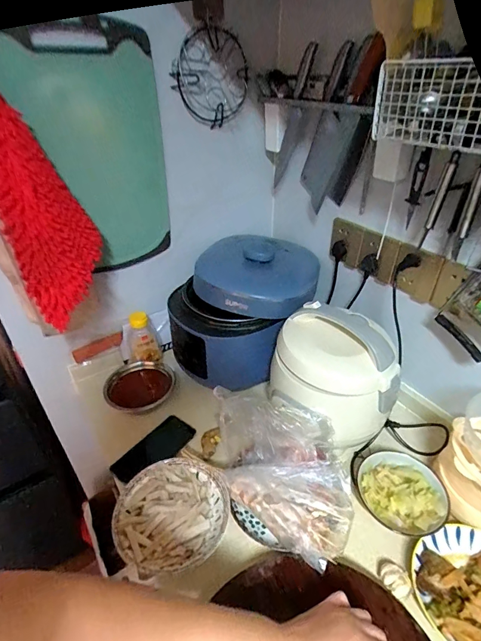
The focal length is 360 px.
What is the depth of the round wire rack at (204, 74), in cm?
68.2
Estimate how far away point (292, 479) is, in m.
0.533
